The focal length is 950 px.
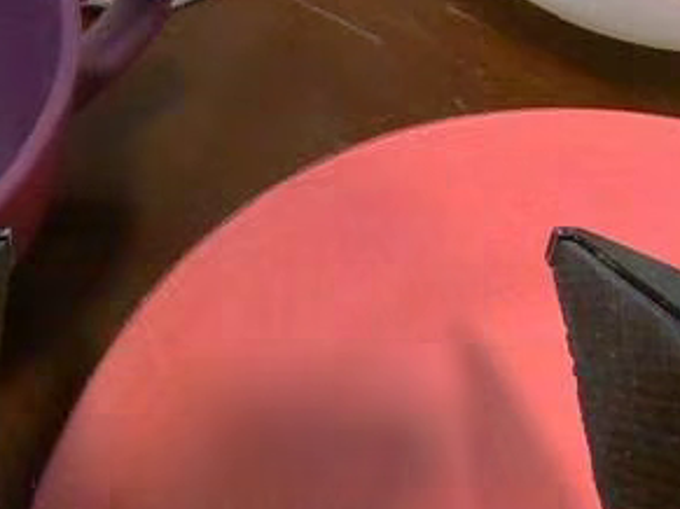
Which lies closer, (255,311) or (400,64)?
(255,311)

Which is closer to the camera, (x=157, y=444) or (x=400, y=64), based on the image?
(x=157, y=444)

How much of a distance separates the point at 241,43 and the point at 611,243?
4.88 inches

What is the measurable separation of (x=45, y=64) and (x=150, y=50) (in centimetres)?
6.4

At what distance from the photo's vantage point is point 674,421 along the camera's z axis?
8.9 centimetres

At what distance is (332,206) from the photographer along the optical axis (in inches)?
6.50

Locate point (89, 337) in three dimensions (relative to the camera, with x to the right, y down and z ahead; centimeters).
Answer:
(-4.5, 1.5, 16.7)

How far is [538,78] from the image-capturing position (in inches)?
8.62

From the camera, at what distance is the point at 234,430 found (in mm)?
147

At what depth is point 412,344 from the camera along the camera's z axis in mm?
166

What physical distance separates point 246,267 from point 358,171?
28 mm

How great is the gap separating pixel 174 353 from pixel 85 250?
4.3 centimetres

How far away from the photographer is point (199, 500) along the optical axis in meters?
0.141

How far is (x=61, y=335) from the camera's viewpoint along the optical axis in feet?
0.548

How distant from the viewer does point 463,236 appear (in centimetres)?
17.5

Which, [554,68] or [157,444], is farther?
[554,68]

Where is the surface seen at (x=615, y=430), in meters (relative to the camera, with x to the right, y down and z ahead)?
(0.027, 0.017, 0.101)

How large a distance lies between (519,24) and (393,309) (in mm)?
95

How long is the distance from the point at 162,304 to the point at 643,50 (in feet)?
0.464

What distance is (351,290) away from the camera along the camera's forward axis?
16.4 cm

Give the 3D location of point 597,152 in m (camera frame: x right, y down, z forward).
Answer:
(0.047, -0.020, 0.185)
